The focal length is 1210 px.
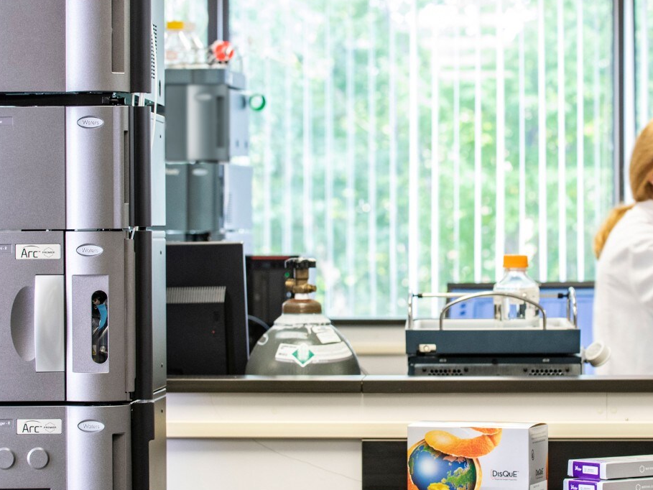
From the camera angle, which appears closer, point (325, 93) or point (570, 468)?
point (570, 468)

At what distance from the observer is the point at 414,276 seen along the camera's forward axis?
5530 millimetres

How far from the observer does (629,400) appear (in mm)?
2270

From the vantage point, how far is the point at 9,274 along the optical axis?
6.02ft

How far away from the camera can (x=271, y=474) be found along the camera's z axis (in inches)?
93.2

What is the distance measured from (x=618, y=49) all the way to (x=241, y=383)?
3565 mm

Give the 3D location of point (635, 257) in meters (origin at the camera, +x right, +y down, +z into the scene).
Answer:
(0.69, 0.03, 2.67)

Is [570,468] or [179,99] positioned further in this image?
[179,99]

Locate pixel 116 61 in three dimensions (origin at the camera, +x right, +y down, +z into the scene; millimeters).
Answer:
(-306, -270, 1811)

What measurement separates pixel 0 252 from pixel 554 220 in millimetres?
3908

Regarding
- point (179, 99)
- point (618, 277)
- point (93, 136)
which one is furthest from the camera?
point (179, 99)

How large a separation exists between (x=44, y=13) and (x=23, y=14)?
3 centimetres

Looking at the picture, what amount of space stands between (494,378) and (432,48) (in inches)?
134

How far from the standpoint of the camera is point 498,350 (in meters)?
2.31

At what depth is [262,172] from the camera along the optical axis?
18.4 ft

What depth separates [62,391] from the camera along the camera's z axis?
185 centimetres

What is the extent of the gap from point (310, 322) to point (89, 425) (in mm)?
744

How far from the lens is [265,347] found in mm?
2515

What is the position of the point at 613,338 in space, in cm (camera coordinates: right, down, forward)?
(66, 21, 274)

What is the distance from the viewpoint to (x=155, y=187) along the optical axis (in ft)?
6.24

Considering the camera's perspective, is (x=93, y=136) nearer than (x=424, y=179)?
Yes

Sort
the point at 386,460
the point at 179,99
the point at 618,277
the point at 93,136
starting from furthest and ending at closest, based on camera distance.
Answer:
the point at 179,99 → the point at 618,277 → the point at 386,460 → the point at 93,136

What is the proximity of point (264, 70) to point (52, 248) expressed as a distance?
12.7 ft
